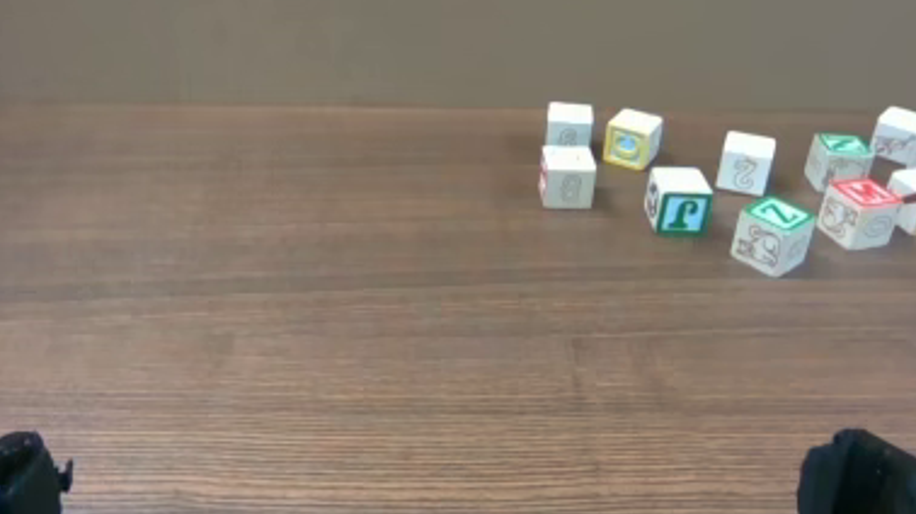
Suppose the image were accidentally flipped left-to-right. On which side of centre would the green-faced cube located at (x=674, y=183) then be, right or left? -> left
A card covers exactly one half of the image, left or right. Which half must it be if the yellow-faced cube located at (x=631, y=141) is hidden? -> right
